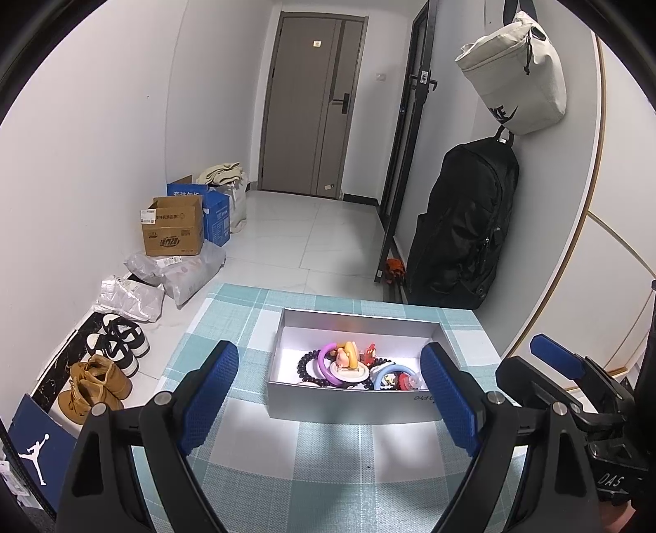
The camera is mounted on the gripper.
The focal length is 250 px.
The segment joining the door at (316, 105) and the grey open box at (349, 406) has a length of 2.472 m.
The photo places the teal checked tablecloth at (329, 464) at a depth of 0.171 m.
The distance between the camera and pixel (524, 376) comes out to 0.084 m.
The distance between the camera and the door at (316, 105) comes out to 2.045 m.
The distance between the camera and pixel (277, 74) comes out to 1.885 m.
